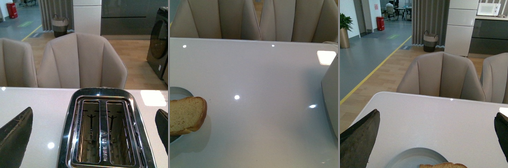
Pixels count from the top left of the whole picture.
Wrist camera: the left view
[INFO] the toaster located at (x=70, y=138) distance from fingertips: 180 mm
